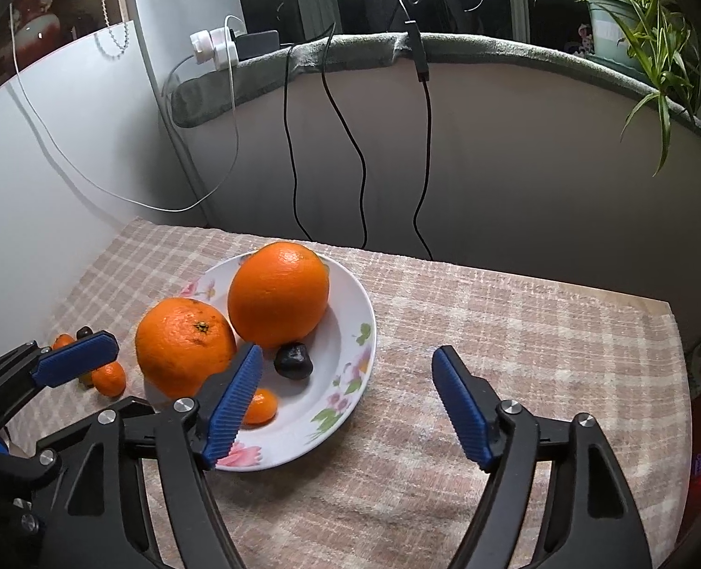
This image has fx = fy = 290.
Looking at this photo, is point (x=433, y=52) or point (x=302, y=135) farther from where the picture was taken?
The more distant is point (x=302, y=135).
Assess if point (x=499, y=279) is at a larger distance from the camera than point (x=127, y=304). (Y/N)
N
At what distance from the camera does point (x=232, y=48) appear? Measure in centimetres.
Its depth is about 27 cm.
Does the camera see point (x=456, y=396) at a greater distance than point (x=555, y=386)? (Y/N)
N
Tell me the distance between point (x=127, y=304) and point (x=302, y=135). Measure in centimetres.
About 32 cm, straight-line.
